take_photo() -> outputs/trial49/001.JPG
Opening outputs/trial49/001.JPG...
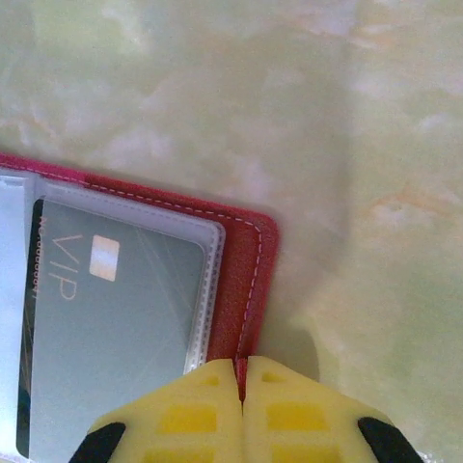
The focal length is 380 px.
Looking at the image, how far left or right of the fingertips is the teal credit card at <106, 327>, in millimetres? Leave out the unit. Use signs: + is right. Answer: -38
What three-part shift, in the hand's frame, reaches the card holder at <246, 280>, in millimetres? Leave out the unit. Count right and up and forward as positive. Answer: +1, +22, +12
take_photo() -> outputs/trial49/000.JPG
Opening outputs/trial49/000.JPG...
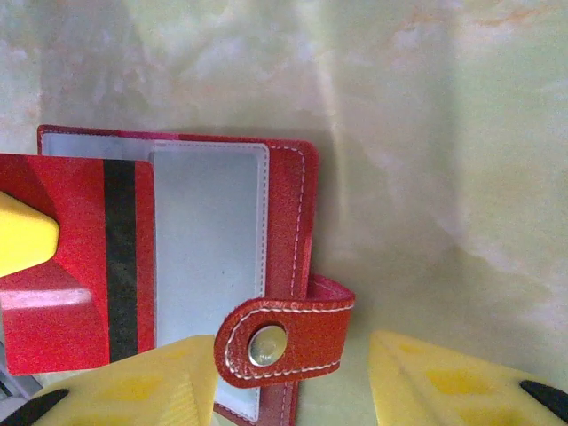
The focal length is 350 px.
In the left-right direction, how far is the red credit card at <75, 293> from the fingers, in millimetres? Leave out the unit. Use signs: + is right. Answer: -82
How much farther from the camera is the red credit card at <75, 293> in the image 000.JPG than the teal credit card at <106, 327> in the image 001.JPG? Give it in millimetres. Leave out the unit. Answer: 22
